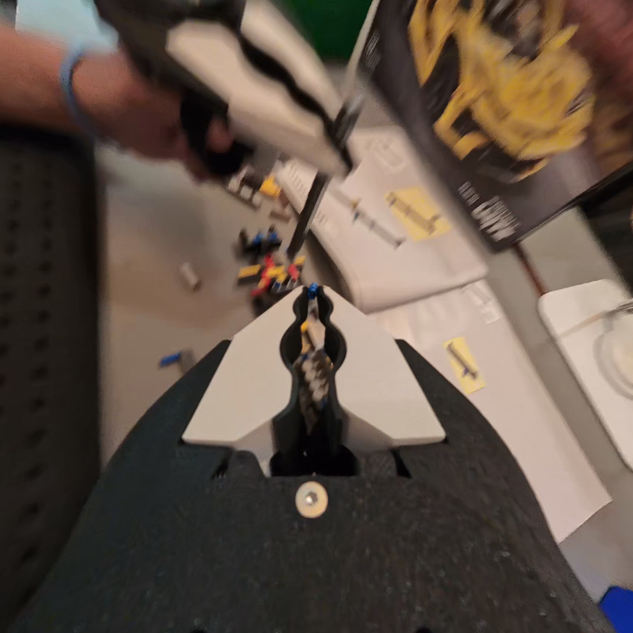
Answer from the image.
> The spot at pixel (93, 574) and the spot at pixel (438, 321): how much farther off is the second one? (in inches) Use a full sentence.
Depth-wise, the spot at pixel (438, 321) exceeds the spot at pixel (93, 574) by 10.3 inches.
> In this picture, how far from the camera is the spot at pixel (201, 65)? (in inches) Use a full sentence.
The spot at pixel (201, 65) has a depth from the camera of 4.9 inches.
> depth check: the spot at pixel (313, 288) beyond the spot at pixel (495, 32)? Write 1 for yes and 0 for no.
0
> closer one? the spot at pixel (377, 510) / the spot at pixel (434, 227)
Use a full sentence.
In the depth comparison of the spot at pixel (377, 510) and the spot at pixel (434, 227), the closer one is the spot at pixel (377, 510).
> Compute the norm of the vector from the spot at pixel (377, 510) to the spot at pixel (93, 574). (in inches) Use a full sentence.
The vector from the spot at pixel (377, 510) to the spot at pixel (93, 574) has a length of 1.8 inches.
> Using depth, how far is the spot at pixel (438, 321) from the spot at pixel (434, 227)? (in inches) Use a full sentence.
The distance of the spot at pixel (438, 321) from the spot at pixel (434, 227) is about 5.2 inches.
